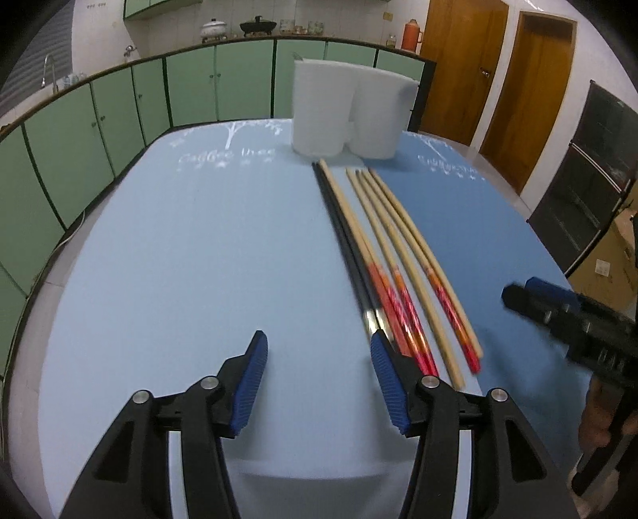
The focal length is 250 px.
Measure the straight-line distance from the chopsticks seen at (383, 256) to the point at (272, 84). 191.8 cm
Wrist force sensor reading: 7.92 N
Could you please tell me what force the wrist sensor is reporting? The wrist sensor is reporting a force of 7.92 N.
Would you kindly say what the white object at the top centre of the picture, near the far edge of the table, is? A white two-part utensil holder
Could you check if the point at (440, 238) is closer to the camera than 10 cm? no
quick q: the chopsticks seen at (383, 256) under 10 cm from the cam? no
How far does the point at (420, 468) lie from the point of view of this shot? 4.1 cm
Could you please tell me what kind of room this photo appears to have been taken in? It appears to have been taken in a kitchen.
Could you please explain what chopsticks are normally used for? They are normally used for picking up and eating food.
